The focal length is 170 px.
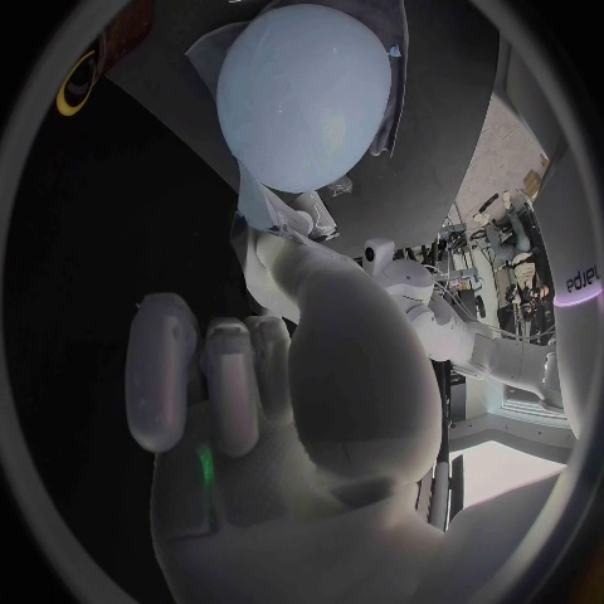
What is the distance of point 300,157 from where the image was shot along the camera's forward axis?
127 mm

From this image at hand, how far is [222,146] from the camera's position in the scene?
0.26m

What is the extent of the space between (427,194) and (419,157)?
0.12 m

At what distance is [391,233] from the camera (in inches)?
20.82

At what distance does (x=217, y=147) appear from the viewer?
258 millimetres

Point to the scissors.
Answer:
(82,78)

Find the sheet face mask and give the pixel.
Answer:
[287, 212]

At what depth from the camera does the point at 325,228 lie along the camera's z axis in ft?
1.56

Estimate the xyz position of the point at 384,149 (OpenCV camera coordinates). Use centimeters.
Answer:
(17.7, -24.8, 26.5)

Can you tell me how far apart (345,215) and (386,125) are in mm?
249

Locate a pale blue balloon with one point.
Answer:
(303, 95)

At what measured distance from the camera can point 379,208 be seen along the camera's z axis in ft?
1.40

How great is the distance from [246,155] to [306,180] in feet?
0.20

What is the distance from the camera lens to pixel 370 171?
0.33 metres

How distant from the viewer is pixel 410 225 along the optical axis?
0.48m

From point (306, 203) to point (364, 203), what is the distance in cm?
16.1

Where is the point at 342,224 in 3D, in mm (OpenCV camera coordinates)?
(143, -193, 500)
